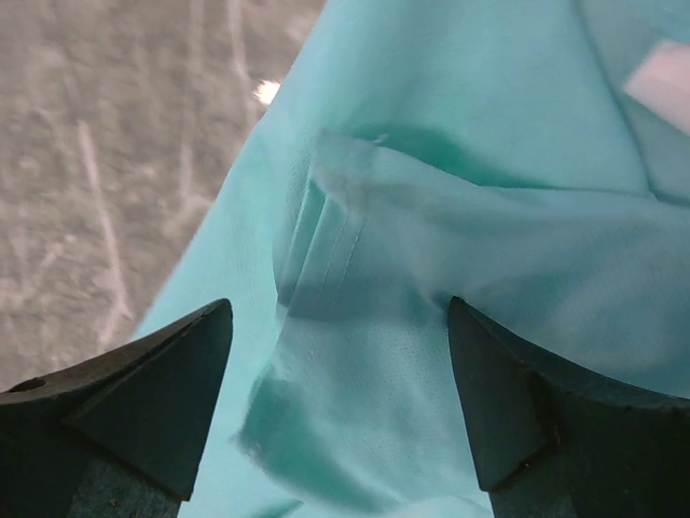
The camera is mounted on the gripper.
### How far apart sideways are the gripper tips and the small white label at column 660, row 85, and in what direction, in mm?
Looks like 84 mm to the right.

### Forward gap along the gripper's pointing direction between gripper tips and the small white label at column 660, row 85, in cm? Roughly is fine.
That'd be 2 cm.

